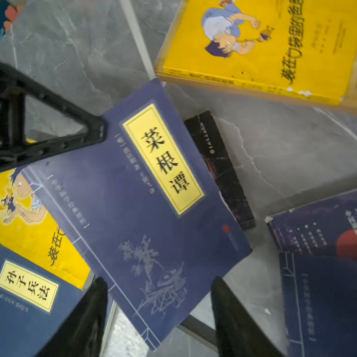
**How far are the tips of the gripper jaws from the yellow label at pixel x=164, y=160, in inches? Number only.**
4.0

